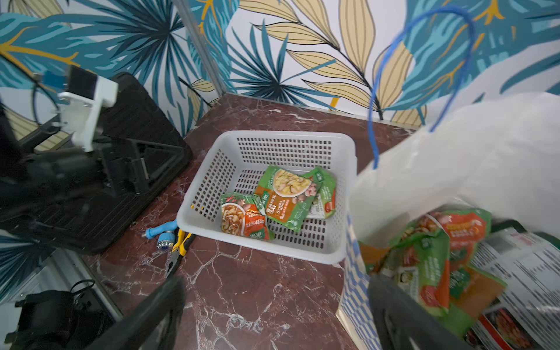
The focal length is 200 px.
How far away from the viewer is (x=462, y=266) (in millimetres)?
264

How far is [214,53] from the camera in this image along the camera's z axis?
0.76 metres

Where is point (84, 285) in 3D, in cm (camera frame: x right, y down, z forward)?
(-47.7, 26.4, 49.1)

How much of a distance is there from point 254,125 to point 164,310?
2.133ft

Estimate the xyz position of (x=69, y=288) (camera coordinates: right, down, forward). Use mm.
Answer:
(-526, 277, 502)

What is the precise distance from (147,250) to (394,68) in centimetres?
76.4

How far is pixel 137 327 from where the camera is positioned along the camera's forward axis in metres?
0.07

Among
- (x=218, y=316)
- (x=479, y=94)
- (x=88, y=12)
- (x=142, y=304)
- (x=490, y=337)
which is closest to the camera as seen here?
(x=142, y=304)

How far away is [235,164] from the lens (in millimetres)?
577

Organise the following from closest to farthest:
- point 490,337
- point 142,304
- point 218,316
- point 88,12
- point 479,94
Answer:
point 142,304 < point 490,337 < point 218,316 < point 479,94 < point 88,12

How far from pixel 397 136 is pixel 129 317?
0.62 meters

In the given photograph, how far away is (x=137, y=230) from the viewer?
55.4 centimetres

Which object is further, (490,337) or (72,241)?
(72,241)

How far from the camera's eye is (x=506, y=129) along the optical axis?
22.1cm

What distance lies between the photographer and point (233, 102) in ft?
2.66

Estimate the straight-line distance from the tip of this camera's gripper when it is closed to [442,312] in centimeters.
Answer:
24.3

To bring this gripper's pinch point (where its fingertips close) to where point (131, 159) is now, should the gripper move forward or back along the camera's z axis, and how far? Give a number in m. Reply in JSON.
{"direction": "forward", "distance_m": 0.151}

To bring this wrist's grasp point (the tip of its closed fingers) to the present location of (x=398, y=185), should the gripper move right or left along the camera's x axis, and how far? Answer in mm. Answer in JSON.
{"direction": "right", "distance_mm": 152}

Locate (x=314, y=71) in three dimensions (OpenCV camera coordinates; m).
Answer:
(0.122, -0.289, 0.604)

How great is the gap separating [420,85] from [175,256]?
71.1cm

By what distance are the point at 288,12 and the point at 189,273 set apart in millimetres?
661

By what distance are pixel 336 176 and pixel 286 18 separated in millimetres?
423

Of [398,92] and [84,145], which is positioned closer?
[84,145]

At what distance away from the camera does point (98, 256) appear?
0.53 m

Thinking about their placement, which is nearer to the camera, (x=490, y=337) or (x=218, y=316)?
(x=490, y=337)

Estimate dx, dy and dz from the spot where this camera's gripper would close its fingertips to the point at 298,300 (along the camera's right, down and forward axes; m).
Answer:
(0.044, 0.180, 0.282)

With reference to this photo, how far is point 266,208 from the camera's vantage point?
1.596 feet
